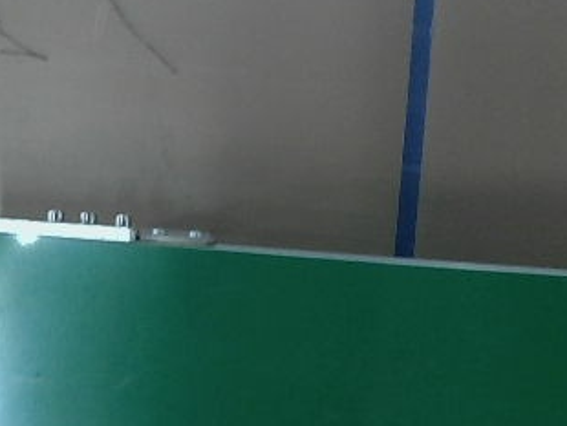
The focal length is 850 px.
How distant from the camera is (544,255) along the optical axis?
1.468ft

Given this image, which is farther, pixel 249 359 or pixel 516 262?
pixel 516 262

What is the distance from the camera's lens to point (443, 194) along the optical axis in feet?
1.45

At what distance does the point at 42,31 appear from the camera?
413 millimetres

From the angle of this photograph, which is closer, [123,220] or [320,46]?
[123,220]

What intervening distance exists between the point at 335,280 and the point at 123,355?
0.314ft

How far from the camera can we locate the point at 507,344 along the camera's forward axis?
374 mm

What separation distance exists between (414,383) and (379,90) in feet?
0.49

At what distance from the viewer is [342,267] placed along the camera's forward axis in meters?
0.36

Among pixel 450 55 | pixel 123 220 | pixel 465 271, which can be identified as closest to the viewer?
pixel 123 220

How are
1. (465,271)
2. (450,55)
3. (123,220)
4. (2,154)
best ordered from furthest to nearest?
(450,55), (2,154), (465,271), (123,220)

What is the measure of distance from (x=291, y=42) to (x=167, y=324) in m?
0.16

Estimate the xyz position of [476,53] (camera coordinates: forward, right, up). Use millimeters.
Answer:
(443, 95, 79)

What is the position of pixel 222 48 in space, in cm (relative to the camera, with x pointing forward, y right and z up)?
(42.5, -3.1, 8.2)

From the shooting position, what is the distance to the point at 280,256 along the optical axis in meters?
0.36

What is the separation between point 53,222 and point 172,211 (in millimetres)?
85

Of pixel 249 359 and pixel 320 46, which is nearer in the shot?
pixel 249 359

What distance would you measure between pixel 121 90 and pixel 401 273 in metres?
0.16

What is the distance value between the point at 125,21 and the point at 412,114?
0.15 meters

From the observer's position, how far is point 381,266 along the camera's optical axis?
1.205 ft

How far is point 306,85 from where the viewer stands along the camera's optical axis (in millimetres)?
431

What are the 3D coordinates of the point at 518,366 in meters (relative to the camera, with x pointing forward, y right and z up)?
(0.375, 0.100, -0.066)

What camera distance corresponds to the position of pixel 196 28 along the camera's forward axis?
0.42m
